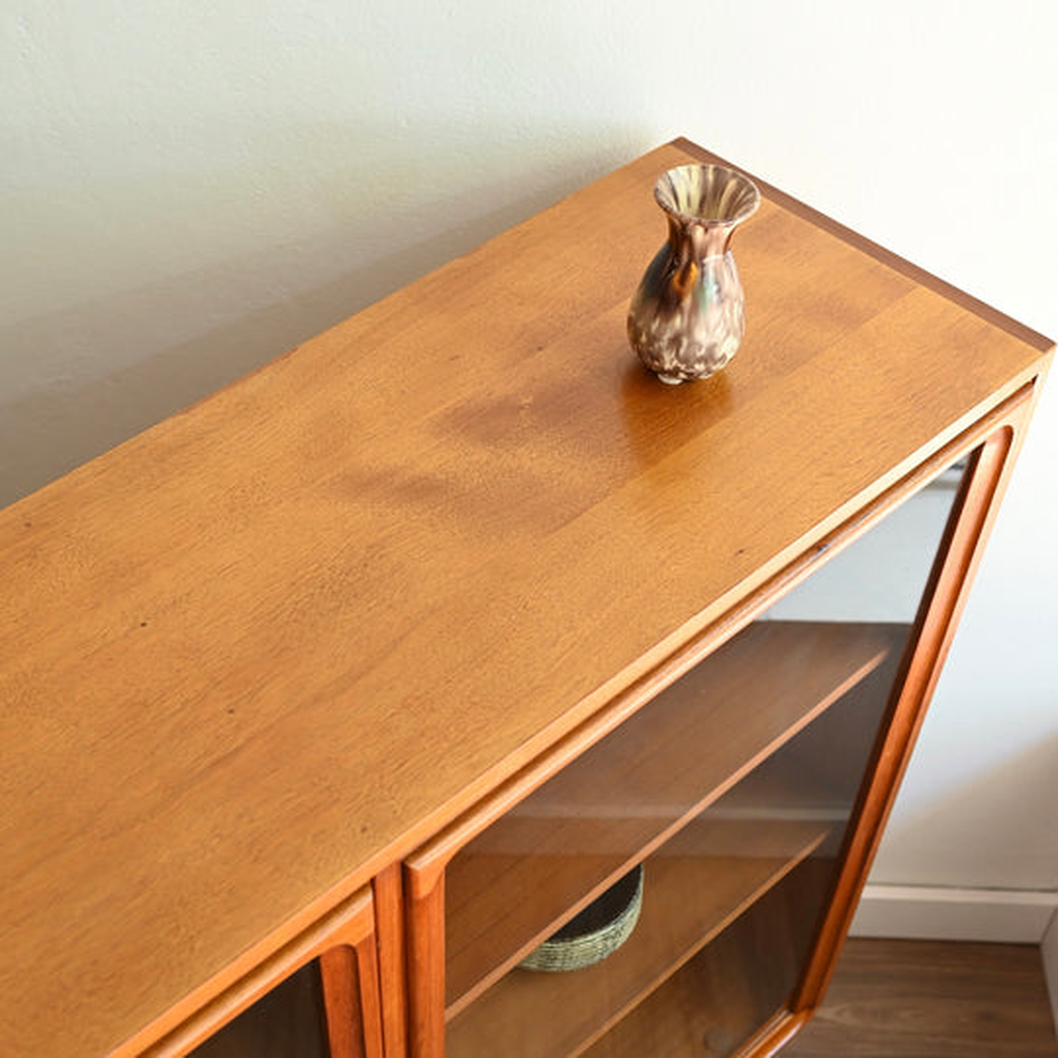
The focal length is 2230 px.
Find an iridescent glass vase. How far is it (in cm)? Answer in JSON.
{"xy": [694, 275], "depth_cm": 144.9}
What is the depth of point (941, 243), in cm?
179.0
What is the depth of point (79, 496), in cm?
142.2
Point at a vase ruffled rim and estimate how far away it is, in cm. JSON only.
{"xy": [708, 194], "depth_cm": 150.4}
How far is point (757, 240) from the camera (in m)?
1.608
